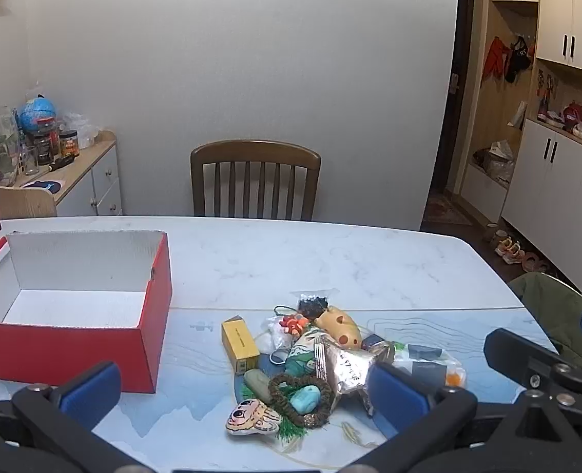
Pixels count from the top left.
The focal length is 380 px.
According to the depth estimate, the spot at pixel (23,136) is 102.4 centimetres from the camera.
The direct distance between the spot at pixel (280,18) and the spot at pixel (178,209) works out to 82.9 centimetres.
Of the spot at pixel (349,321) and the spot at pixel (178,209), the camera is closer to the spot at pixel (349,321).
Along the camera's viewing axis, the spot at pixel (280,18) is 119.0 centimetres out.
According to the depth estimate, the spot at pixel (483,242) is 257.8 centimetres from the camera.
